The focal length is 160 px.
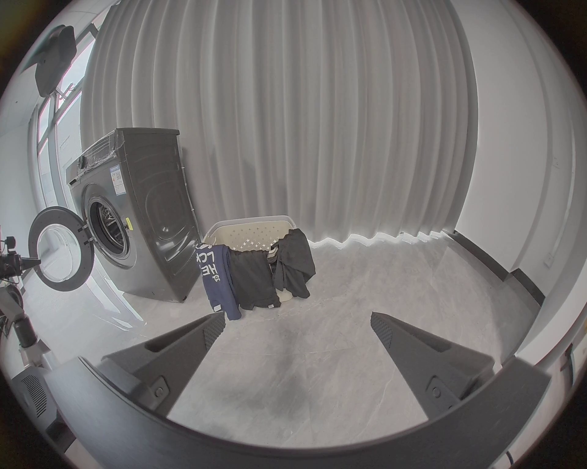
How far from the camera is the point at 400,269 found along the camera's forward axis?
0.902m

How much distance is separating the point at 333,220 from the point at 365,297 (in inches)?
22.78

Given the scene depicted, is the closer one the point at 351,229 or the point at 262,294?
the point at 262,294

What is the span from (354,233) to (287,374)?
3.470 ft

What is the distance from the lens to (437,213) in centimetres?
106.0

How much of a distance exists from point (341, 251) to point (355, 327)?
58.9 cm

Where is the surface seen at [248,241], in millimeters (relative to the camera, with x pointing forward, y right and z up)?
(810, -236, -37)

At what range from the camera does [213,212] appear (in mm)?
1077

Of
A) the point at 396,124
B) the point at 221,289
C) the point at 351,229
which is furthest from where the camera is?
the point at 351,229

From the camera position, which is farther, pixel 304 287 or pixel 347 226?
pixel 347 226

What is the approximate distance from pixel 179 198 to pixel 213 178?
12.44 inches

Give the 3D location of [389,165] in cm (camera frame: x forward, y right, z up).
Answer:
(91.4, 63.6, 45.8)

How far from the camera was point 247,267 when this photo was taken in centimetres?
55.6

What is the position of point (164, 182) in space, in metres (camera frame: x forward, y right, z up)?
(0.598, -0.609, 0.245)

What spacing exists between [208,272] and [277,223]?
397 mm

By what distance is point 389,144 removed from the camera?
0.832 m

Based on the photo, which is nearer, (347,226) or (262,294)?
(262,294)

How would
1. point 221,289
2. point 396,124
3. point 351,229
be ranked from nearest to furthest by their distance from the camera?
point 221,289 < point 396,124 < point 351,229

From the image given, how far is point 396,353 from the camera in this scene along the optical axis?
0.227ft

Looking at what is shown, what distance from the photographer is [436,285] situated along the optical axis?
74.4 cm

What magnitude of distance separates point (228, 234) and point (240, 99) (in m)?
0.794

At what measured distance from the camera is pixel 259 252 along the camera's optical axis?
0.565m

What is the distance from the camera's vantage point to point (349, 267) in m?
0.954
